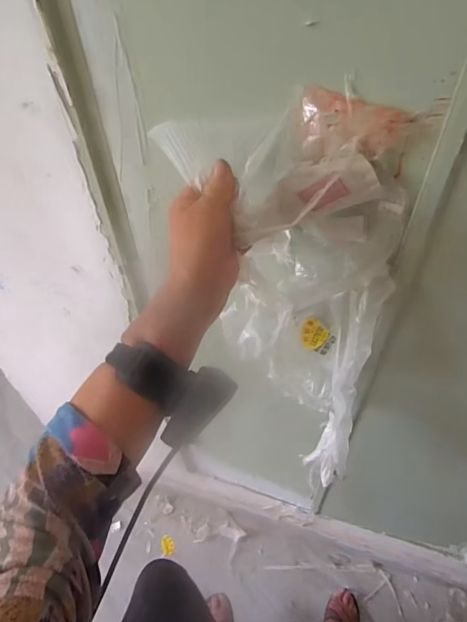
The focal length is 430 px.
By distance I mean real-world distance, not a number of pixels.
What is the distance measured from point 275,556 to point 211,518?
0.717 ft

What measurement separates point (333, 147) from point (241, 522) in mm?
1214

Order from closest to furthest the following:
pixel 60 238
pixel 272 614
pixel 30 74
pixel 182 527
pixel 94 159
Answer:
pixel 30 74 → pixel 94 159 → pixel 60 238 → pixel 272 614 → pixel 182 527

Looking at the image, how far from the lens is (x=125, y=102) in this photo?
42.3cm

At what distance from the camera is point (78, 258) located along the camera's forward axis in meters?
0.630

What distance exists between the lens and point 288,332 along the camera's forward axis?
1.788 feet

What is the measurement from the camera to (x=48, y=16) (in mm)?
377

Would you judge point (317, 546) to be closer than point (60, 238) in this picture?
No

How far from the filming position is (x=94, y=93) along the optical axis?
1.418 feet

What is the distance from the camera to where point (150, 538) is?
4.375 feet

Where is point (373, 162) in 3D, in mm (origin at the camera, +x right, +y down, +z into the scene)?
(122, -130, 373)

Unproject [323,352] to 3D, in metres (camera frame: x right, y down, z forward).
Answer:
(0.122, 0.056, 0.582)

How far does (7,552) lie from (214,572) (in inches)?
44.40

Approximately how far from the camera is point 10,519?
0.294 metres

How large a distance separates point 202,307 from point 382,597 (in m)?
1.233

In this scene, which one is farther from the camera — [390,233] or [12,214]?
[12,214]

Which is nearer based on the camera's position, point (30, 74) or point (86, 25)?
point (86, 25)

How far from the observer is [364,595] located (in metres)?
1.195

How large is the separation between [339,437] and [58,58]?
0.536 meters

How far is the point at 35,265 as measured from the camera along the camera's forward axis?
68.8 centimetres

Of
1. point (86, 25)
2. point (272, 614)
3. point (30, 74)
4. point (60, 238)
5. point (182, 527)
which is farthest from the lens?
point (182, 527)

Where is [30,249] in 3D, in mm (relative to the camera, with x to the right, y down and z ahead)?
(-313, -95, 661)

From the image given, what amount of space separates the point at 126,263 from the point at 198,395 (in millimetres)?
316
